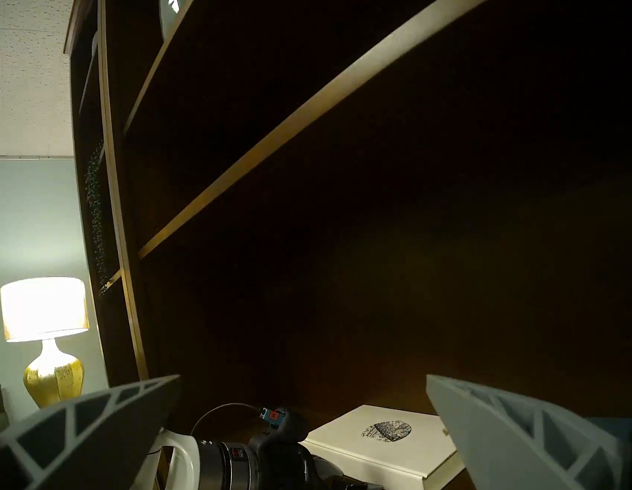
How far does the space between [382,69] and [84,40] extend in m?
1.462

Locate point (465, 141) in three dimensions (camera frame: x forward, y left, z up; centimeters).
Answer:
(41.4, -16.9, 11.9)

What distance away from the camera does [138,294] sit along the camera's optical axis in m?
0.680

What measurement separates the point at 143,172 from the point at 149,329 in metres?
0.332

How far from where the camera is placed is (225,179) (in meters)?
0.399

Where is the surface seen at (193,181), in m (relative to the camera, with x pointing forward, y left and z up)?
(0.827, 0.280, 0.148)

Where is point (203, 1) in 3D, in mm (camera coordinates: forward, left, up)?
(445, 142, 314)

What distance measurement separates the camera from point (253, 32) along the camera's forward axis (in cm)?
52.5

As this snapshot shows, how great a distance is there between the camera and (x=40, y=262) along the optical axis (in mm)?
2515

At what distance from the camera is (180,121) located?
0.718 metres

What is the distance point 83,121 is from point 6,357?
205.4 centimetres

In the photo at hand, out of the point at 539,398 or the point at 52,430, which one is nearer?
the point at 52,430

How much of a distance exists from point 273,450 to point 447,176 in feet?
1.347

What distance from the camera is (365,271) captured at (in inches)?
24.53

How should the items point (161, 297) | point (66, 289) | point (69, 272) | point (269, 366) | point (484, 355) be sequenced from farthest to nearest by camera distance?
point (69, 272) > point (66, 289) > point (269, 366) > point (161, 297) > point (484, 355)

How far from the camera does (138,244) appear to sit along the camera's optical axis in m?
0.708

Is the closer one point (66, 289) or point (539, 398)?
point (539, 398)

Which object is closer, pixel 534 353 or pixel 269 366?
pixel 534 353

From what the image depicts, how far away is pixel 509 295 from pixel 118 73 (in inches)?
34.11

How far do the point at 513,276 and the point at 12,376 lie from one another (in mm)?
3096

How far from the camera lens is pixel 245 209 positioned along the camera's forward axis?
0.497m

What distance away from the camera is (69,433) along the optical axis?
6.7 centimetres

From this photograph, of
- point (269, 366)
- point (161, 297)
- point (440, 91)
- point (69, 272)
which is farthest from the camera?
point (69, 272)
